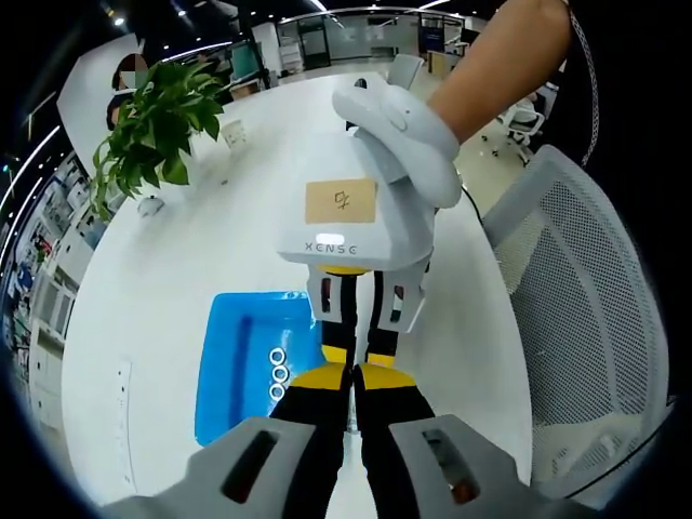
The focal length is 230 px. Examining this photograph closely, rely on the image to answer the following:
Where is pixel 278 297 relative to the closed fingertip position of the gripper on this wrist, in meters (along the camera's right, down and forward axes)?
(-0.073, -0.022, 0.095)

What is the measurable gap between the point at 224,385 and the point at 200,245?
0.829ft

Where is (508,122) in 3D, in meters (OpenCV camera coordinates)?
(1.311, -1.143, 1.300)

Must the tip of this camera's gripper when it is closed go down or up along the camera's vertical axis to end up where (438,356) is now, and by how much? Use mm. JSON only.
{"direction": "down", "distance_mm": 40}

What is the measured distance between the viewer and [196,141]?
0.73 metres

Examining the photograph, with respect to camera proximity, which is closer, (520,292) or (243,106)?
(520,292)

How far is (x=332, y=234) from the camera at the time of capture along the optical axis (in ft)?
0.26

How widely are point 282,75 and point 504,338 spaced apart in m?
6.74

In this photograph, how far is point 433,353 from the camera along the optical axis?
8.26 inches

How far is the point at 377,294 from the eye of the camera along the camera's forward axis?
158mm

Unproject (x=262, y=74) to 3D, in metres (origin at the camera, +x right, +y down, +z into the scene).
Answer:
(-0.614, -1.289, 1.099)

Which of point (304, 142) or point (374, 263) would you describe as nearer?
point (374, 263)

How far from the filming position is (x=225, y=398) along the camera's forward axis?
18.6 cm

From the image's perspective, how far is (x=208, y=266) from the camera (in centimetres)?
31.0

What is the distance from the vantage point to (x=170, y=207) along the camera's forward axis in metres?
0.44

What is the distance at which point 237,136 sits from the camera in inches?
19.85

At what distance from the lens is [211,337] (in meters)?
0.19

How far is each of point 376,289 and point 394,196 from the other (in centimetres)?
9.2

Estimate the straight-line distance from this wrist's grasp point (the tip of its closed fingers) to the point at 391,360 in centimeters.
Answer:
5.4

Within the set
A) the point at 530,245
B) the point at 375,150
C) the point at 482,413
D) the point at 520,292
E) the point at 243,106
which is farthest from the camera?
the point at 243,106

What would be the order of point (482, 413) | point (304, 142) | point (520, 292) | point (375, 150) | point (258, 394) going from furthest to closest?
point (304, 142)
point (520, 292)
point (258, 394)
point (482, 413)
point (375, 150)

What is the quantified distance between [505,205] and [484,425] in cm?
27.3

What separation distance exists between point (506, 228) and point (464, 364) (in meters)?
0.20

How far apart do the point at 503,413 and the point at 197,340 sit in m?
0.38

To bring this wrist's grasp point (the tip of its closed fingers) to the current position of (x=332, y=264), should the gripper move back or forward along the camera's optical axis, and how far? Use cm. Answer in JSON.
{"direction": "back", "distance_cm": 3.1}

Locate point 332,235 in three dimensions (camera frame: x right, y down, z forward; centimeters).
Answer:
(-0.6, -0.9, 7.8)

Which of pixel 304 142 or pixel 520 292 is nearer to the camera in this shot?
pixel 520 292
